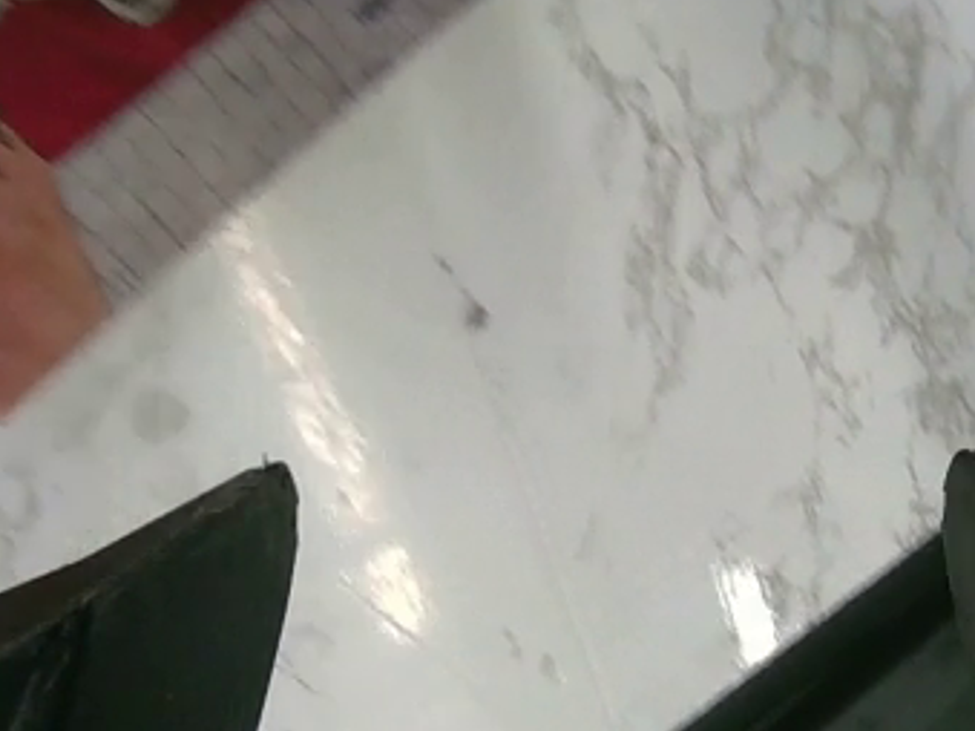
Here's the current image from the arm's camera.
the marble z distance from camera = 37.6 cm
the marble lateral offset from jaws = right: 8.1 cm
